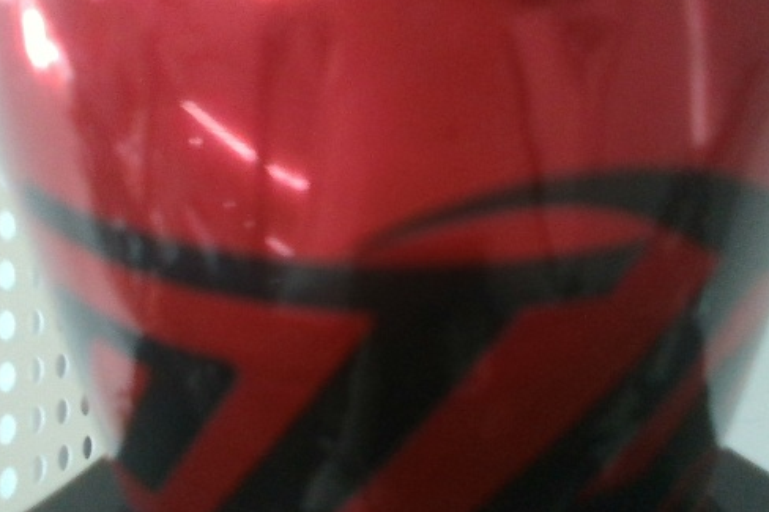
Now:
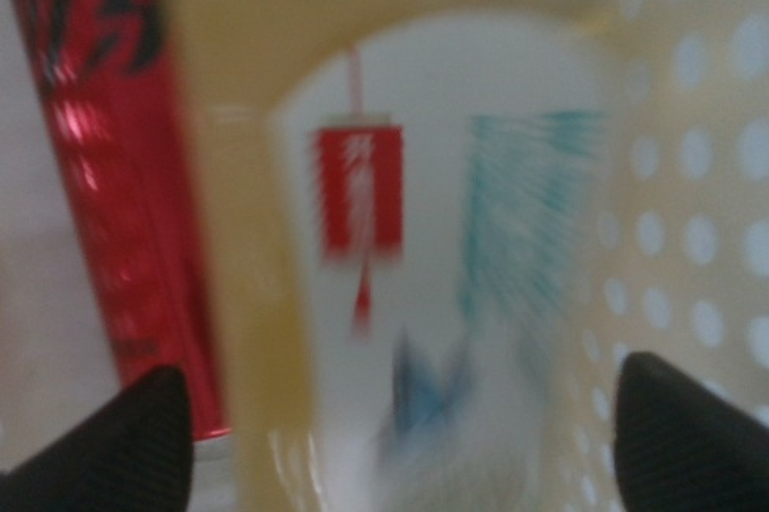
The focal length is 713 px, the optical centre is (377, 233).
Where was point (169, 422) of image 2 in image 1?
on the gripper
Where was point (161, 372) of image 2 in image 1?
on the gripper
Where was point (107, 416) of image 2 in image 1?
on the gripper
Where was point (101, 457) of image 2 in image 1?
on the gripper
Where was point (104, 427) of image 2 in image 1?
on the gripper
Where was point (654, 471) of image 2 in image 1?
on the gripper
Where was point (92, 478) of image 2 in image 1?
on the gripper
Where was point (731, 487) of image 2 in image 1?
on the gripper
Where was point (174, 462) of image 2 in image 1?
on the gripper
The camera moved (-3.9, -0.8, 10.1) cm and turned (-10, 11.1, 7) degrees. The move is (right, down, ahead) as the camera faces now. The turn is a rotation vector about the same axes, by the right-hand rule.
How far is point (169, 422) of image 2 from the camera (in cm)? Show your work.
In image 1: it moves with the camera, so can't triangulate
Estimated depth ≈ 11.1 cm
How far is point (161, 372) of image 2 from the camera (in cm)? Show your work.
In image 1: it moves with the camera, so can't triangulate
Estimated depth ≈ 11.5 cm
